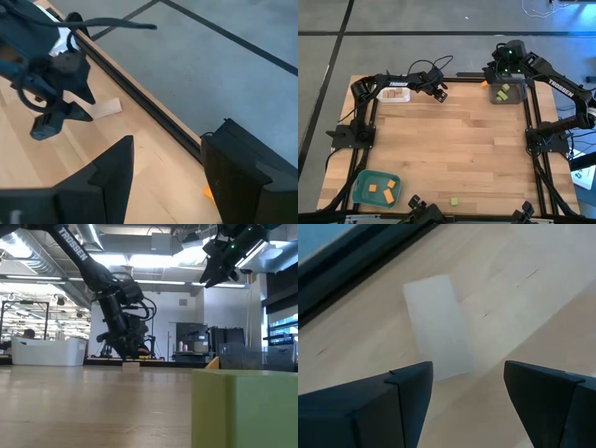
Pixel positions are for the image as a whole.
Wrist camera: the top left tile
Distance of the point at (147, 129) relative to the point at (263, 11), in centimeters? 190.8
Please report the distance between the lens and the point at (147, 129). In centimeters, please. 41.4
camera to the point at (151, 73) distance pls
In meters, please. 1.518
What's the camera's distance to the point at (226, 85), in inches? 55.2
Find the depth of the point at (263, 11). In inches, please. 68.5
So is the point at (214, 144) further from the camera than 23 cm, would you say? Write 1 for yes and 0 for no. 0
